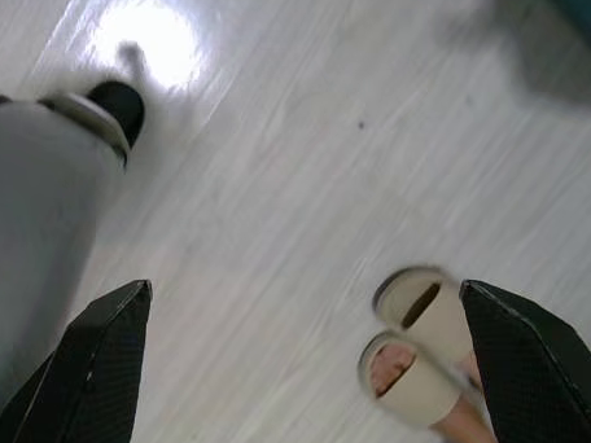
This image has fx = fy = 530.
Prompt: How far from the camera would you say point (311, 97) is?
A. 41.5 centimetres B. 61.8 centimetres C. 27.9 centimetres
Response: B

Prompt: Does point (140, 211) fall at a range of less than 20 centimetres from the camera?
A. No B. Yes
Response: A

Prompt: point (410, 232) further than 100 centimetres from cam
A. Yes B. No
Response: B

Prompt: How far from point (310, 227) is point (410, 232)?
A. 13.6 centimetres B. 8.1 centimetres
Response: A

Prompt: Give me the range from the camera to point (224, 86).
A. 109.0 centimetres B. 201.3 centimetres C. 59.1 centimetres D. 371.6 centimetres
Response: C

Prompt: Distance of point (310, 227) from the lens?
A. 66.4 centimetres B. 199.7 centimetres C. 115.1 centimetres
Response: A

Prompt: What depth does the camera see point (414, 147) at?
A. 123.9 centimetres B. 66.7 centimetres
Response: B

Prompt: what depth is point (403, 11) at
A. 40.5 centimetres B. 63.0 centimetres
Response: B

